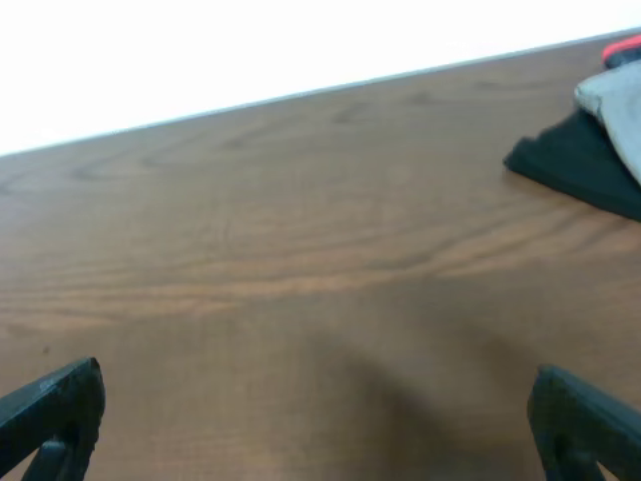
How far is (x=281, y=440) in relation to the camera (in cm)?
24.6

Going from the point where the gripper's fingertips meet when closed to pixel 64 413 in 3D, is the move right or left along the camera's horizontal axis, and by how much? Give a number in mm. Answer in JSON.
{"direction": "left", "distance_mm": 47}

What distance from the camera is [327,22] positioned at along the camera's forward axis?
506 mm

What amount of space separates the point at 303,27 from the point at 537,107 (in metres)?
0.277

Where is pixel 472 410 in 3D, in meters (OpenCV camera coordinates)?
(0.083, 0.094, 0.239)

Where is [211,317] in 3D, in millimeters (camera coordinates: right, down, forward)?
(-81, 57, 323)

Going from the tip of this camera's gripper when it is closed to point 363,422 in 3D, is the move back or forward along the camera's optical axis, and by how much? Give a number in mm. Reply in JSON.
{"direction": "forward", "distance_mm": 150}

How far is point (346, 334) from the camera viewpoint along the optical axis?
290mm

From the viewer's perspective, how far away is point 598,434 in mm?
73

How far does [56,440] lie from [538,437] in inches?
3.80

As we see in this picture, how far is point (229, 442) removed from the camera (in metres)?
0.251

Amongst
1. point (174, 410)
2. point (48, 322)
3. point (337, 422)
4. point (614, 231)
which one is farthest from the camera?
point (48, 322)

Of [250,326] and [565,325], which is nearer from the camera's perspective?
[565,325]

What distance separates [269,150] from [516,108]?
10.41 inches

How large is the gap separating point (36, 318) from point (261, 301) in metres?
0.195

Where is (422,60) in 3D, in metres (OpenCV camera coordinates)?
(0.127, -0.224, 0.539)

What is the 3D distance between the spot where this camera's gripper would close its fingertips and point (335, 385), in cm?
17.8

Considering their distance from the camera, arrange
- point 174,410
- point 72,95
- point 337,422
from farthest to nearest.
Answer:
point 72,95, point 174,410, point 337,422

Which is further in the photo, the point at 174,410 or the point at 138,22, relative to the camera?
the point at 138,22

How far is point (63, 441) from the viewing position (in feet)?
0.268

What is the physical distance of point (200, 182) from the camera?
1.512 ft

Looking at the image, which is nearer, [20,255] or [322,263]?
[322,263]

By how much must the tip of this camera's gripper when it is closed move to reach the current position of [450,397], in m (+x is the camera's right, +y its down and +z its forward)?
(0.075, 0.055, 0.151)

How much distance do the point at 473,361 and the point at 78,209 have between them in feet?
1.402

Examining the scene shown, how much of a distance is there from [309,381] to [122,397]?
0.127m

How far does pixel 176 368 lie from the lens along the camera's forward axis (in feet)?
0.969

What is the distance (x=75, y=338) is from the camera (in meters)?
0.332
